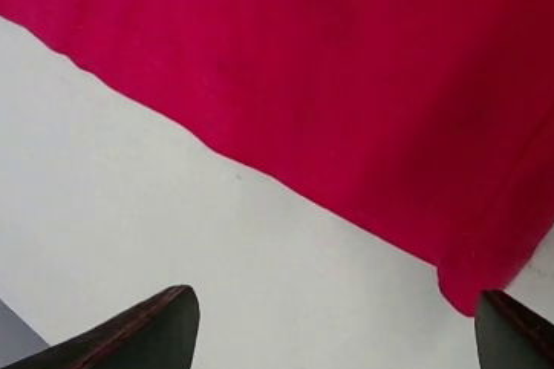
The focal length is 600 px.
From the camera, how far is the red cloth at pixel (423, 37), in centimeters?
about 16.2 cm
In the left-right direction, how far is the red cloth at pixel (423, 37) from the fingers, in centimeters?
right: 2.3 cm
